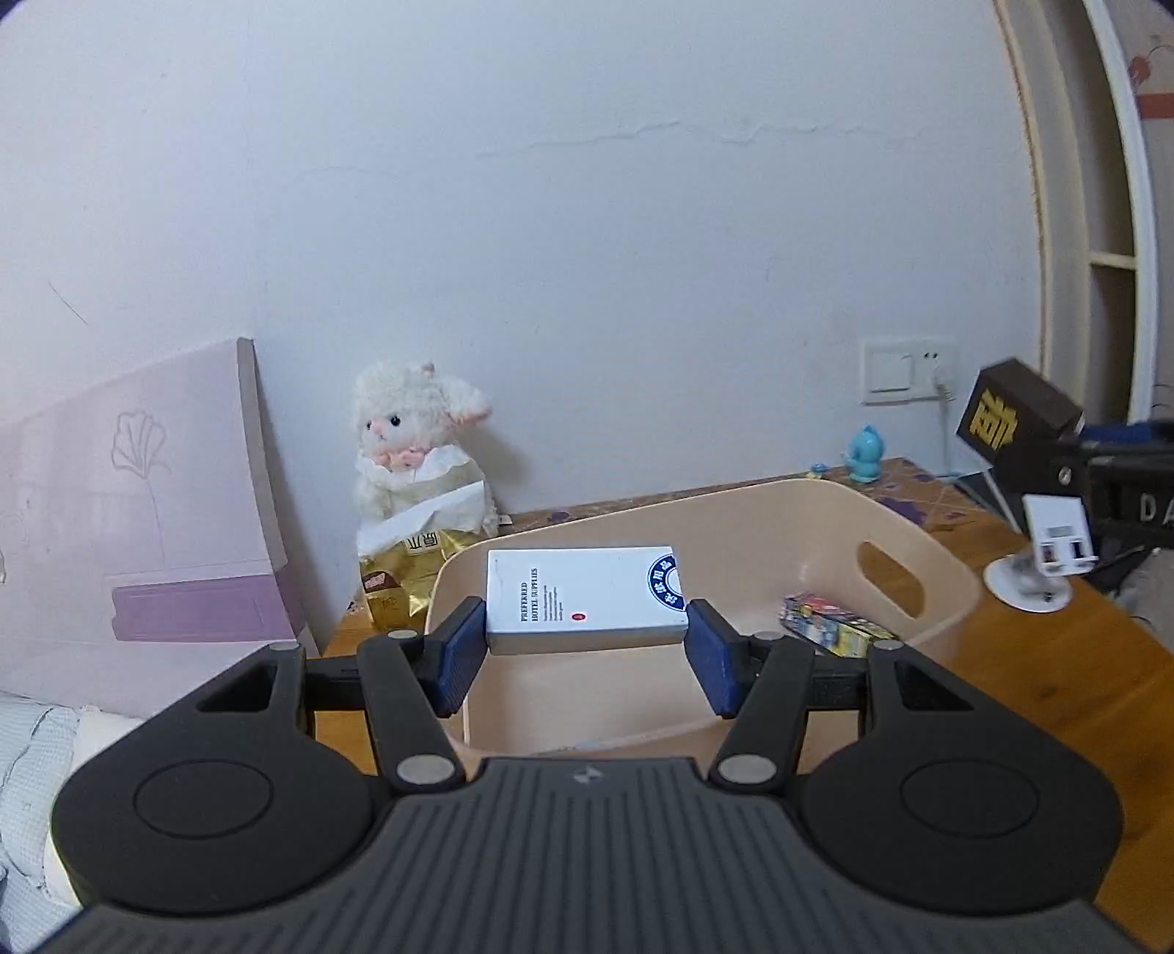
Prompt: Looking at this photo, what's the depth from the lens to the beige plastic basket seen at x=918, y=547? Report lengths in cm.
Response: Its depth is about 29.2cm.

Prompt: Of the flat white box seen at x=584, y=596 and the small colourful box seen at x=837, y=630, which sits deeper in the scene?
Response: Looks like the small colourful box.

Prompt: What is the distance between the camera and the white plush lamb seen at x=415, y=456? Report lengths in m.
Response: Close to 0.529m.

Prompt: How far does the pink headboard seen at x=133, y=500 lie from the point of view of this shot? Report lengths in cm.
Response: Somewhere near 55.0cm.

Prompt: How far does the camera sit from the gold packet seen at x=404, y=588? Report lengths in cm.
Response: Somewhere near 43.5cm.

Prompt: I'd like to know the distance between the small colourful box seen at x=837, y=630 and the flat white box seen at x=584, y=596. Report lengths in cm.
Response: Close to 27.9cm.

